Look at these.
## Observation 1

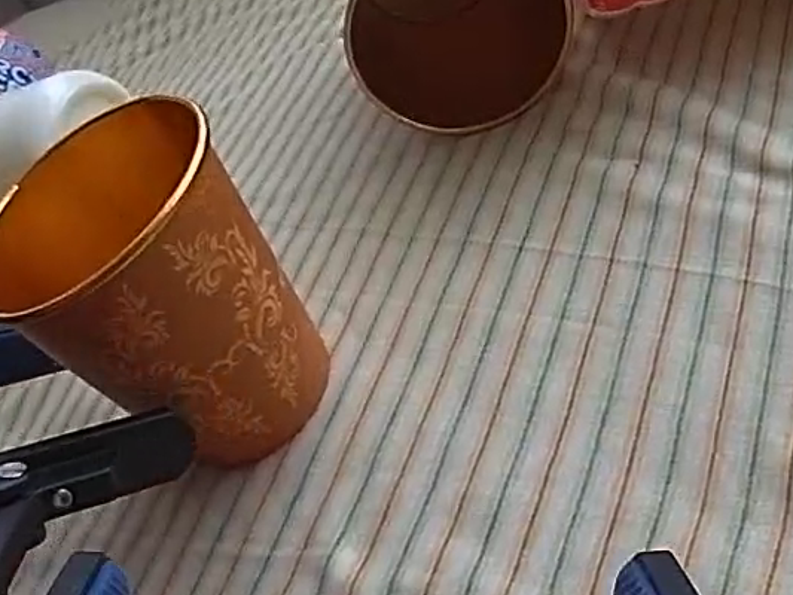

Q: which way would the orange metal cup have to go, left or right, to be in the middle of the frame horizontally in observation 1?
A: Right
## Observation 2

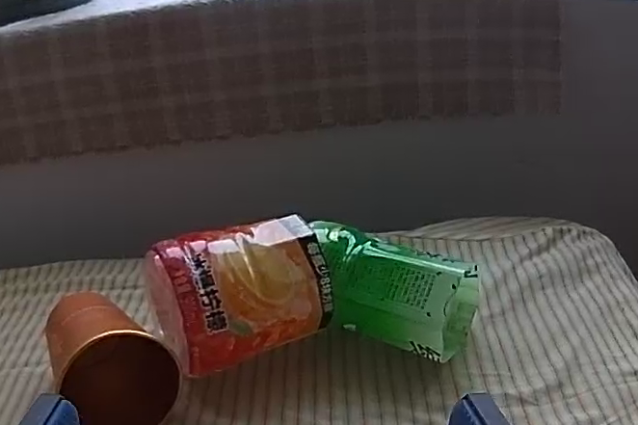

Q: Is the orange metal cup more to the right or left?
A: Left
